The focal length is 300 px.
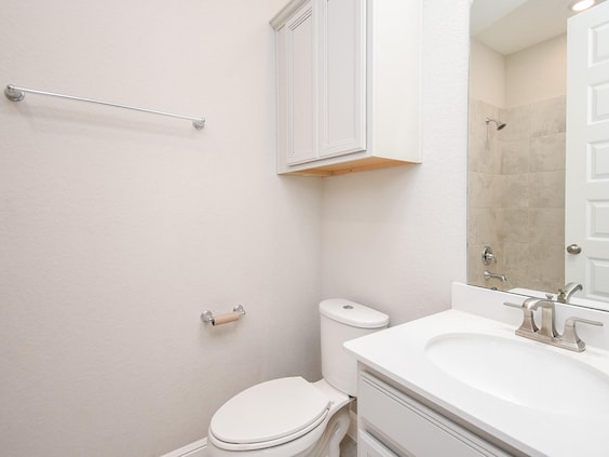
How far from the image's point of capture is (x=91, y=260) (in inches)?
47.9

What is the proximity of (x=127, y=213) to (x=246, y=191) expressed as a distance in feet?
1.77

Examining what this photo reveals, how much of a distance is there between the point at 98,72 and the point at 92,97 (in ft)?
0.34

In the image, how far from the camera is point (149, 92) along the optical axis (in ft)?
4.31

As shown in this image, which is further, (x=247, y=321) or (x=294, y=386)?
(x=247, y=321)

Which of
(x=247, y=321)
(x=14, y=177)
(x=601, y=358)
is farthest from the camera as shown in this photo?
(x=247, y=321)

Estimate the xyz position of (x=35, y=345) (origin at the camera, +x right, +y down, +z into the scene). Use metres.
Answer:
(-0.99, 0.43, 1.13)

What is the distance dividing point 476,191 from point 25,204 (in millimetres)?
1641

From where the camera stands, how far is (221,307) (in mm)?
1521

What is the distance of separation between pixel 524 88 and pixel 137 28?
1.50 m

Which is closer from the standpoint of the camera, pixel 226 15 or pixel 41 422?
pixel 41 422

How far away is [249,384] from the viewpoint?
1.62m

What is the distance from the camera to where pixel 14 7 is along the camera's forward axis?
108 cm

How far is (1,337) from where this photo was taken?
109 centimetres

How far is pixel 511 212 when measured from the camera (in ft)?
3.40

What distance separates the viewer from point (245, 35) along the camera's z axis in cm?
154

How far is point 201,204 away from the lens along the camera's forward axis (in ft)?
4.73

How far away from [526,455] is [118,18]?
1.83m

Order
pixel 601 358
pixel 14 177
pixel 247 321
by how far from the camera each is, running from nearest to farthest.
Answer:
pixel 601 358, pixel 14 177, pixel 247 321

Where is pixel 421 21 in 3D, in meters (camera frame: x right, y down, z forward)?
(0.48, -0.85, 1.23)

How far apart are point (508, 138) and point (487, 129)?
8cm

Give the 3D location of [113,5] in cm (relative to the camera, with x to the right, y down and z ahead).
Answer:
(-76, -89, 123)
